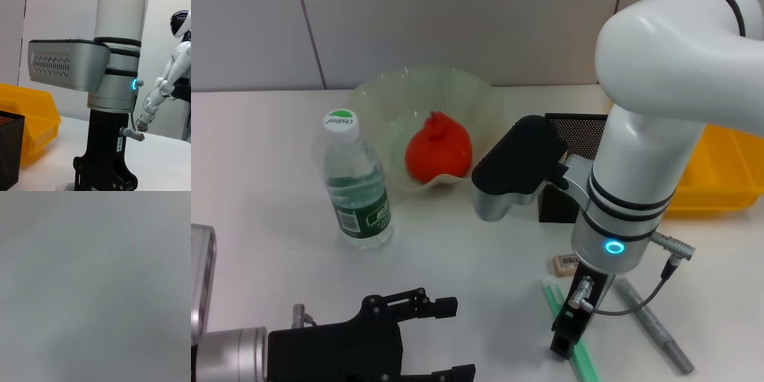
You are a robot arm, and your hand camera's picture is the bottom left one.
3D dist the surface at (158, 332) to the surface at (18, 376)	76 mm.
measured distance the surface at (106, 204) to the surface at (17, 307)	72 mm.
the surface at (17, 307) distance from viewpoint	193 mm.
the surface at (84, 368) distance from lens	190 mm.
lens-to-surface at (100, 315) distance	191 mm.
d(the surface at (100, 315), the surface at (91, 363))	25 mm.
